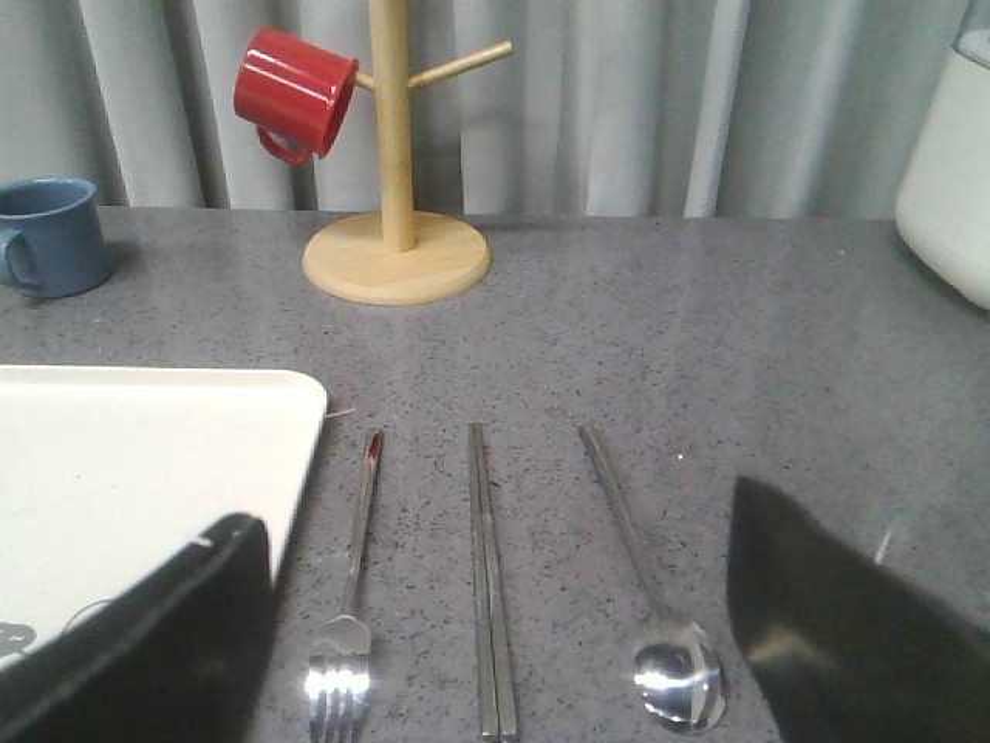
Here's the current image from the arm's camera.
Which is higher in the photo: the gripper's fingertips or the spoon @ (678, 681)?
the gripper's fingertips
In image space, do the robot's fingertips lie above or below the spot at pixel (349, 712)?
above
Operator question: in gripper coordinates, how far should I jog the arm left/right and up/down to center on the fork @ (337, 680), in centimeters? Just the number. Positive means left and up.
(6.5, -15.8)
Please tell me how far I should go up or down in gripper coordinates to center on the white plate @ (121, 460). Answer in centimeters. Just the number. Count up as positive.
-12.8
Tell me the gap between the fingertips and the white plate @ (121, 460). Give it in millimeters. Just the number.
360
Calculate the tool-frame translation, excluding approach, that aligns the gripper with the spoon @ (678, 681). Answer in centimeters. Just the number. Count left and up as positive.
(-7.3, -16.4)
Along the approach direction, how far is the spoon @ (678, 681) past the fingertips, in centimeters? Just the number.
14.9
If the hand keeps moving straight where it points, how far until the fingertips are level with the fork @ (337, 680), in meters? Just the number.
0.142
